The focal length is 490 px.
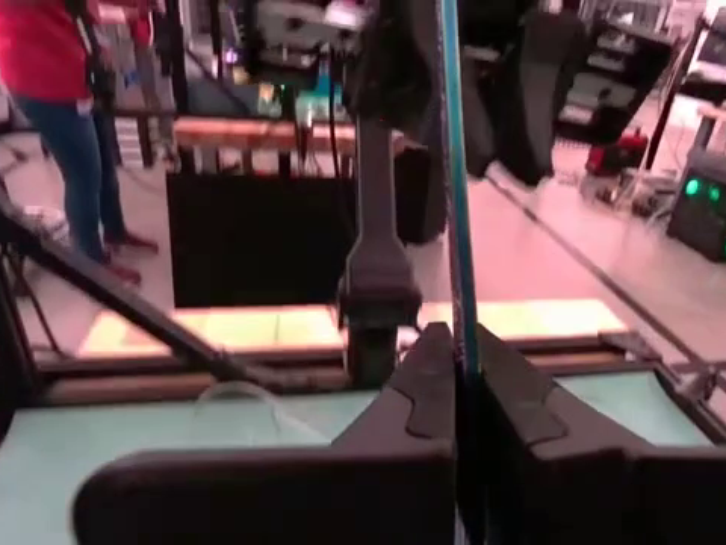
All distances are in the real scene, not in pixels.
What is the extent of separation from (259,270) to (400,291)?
1.275 metres

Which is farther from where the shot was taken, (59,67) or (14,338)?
(59,67)

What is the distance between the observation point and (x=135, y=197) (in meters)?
3.143

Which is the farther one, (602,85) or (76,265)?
(76,265)

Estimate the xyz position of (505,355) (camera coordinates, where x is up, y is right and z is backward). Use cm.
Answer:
(-1.4, 2.5, -8.4)

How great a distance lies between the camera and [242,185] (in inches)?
64.31

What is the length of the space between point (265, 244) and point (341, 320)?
3.921 ft

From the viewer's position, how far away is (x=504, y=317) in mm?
701

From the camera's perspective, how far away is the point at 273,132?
163.3cm

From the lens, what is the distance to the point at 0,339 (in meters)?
0.482

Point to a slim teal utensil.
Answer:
(452, 180)

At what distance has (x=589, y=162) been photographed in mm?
4086

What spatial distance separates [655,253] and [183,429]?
10.320 feet

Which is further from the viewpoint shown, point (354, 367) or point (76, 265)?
point (354, 367)

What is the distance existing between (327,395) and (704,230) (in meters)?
3.226

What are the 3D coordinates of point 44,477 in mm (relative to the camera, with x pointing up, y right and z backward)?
(-181, -279, -454)

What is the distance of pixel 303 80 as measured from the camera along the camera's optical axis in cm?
21.6

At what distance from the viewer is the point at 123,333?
0.636 meters
